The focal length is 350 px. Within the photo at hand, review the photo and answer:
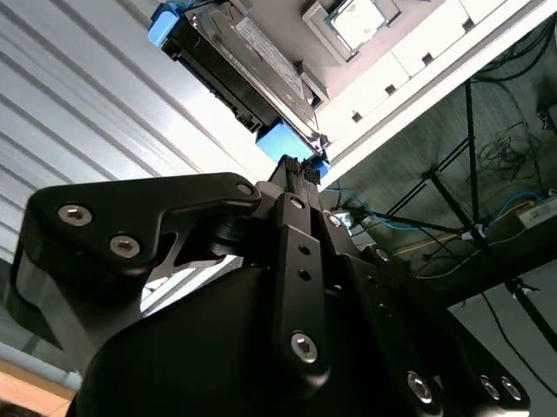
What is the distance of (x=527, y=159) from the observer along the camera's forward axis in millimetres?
1262

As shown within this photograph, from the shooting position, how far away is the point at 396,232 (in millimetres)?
1432

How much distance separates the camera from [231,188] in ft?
0.357

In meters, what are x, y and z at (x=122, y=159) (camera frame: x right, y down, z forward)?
(-0.167, -0.051, 0.370)

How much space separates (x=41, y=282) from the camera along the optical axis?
0.236 feet

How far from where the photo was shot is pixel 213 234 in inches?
4.22

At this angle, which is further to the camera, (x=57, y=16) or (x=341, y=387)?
(x=57, y=16)

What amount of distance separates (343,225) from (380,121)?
24.8 centimetres

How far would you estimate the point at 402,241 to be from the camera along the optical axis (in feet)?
4.792

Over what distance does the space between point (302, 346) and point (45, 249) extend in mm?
53

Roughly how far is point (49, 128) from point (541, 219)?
5.400 feet

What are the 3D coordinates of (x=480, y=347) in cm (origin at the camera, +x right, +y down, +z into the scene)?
(5.6, 3.8, 9.3)

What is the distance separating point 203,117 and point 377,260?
0.274m

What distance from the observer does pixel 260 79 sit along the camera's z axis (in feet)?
0.592

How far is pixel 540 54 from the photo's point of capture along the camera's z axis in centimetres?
107.2

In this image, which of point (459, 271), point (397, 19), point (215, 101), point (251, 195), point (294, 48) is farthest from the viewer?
point (459, 271)

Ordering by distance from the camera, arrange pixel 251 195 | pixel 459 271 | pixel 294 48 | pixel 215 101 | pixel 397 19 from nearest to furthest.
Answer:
pixel 251 195
pixel 397 19
pixel 294 48
pixel 215 101
pixel 459 271

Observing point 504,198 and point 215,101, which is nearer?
point 215,101

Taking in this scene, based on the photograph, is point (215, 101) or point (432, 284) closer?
point (215, 101)

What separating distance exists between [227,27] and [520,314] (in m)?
1.754

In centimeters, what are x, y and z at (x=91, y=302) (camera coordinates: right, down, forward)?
(-3.8, 2.0, 6.9)

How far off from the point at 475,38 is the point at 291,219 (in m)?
0.298

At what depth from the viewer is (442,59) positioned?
1.018 feet
